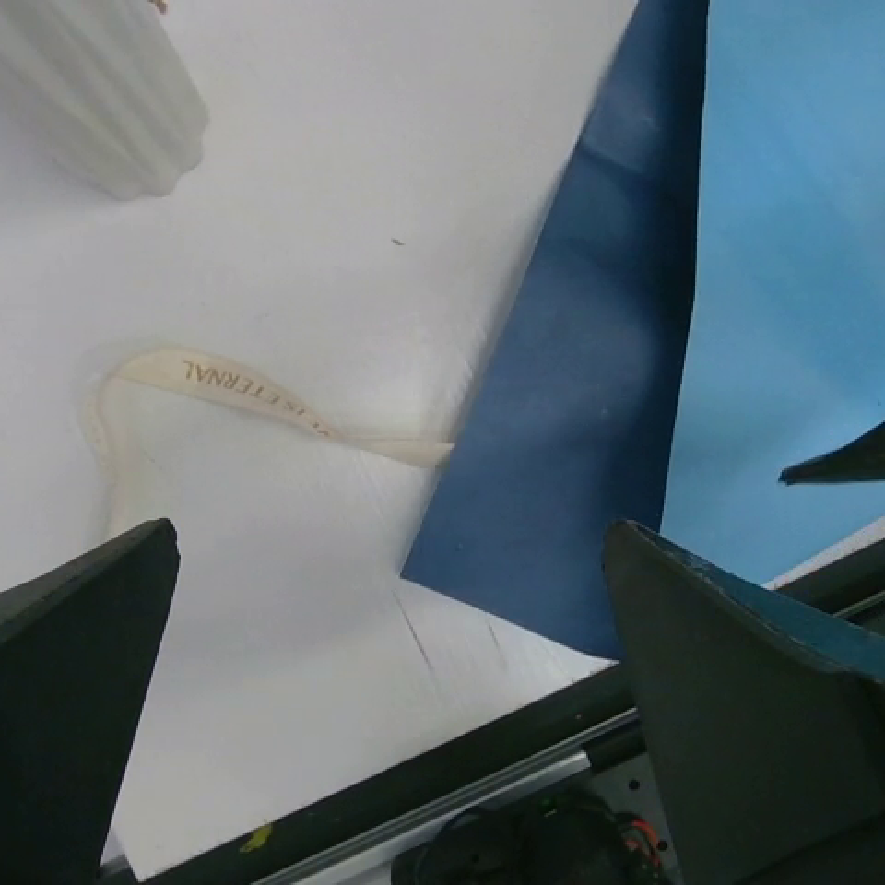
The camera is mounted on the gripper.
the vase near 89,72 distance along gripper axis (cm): 20
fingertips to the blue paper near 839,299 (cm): 35
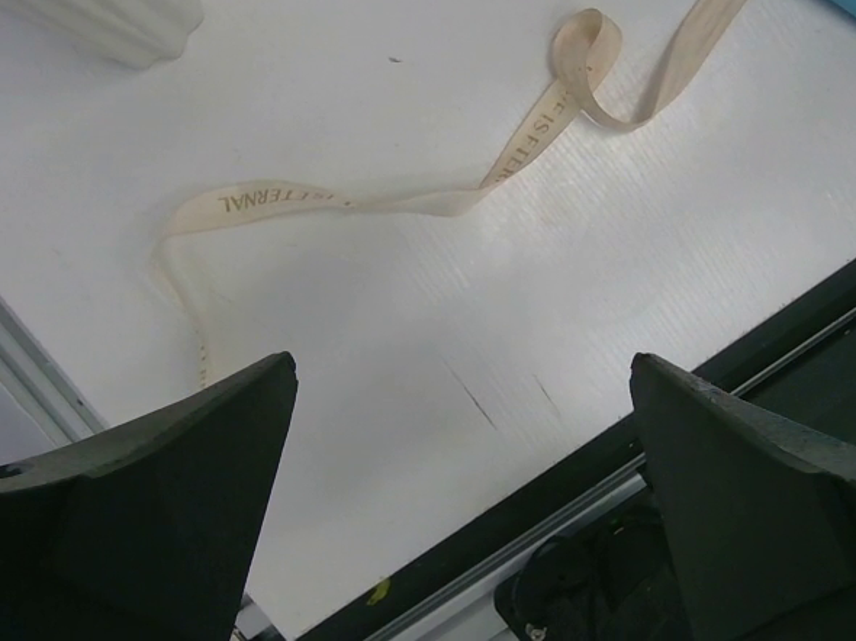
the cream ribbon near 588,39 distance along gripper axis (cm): 26
